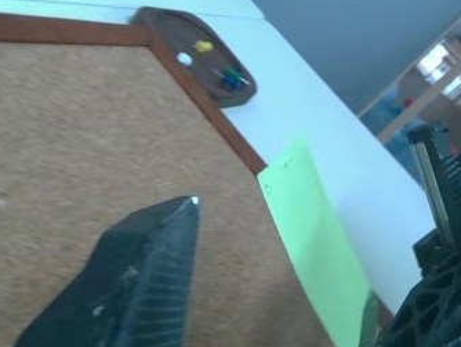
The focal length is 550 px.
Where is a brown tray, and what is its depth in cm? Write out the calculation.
Location: (182, 29)
Edges: (153, 7), (248, 99)
Apparent span = √((248 - 153)² + (99 - 7)²) = 132 px
True span ≈ 10.2 cm
Distance from the camera = focal length · true span / apparent span = 550 · 10.2 / 132 = 42.5 cm
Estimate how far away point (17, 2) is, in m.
0.308
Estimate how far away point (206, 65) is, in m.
0.427
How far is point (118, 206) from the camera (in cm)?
22.9
